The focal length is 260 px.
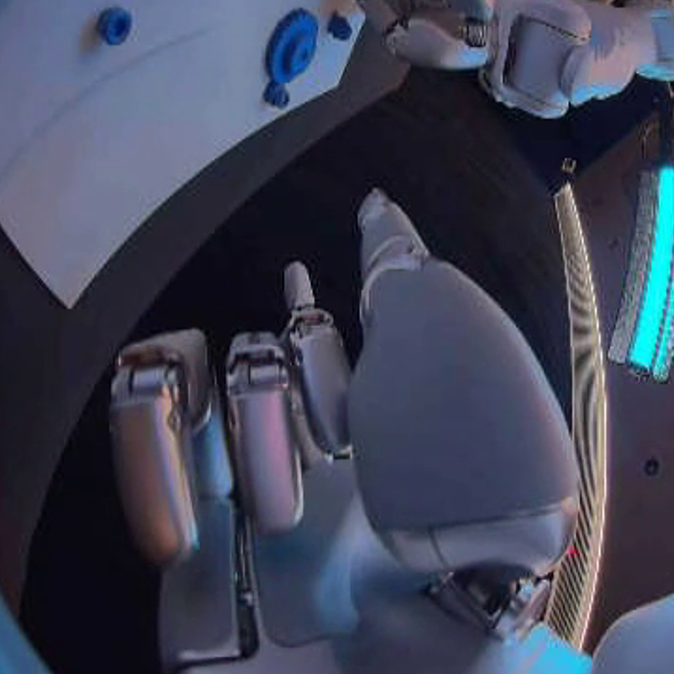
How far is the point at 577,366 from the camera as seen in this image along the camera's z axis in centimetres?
103.4

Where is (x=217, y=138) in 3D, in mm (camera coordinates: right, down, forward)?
(-117, -144, 195)

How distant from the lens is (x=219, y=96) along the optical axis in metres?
0.159

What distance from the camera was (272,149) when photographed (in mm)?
311

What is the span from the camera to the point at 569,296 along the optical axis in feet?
3.997

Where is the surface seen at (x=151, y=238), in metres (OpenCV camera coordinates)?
(-0.182, -0.071, 0.204)

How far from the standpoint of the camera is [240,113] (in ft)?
0.645

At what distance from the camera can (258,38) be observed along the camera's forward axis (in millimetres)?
143

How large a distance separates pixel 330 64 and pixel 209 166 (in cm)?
19.2

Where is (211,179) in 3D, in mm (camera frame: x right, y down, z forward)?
(-141, -133, 240)

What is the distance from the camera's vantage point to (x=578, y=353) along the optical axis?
1.048 meters

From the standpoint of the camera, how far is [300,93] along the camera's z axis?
0.256m

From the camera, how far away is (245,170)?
0.944ft

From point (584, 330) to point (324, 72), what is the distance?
171.7 centimetres
